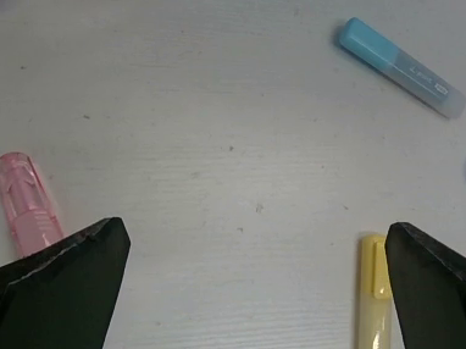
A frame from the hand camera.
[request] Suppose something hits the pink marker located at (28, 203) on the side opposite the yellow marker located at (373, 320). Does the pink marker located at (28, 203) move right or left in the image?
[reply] right
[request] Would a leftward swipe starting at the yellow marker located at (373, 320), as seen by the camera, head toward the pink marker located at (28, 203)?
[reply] yes
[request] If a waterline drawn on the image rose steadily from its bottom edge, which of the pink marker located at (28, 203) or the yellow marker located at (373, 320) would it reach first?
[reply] the yellow marker
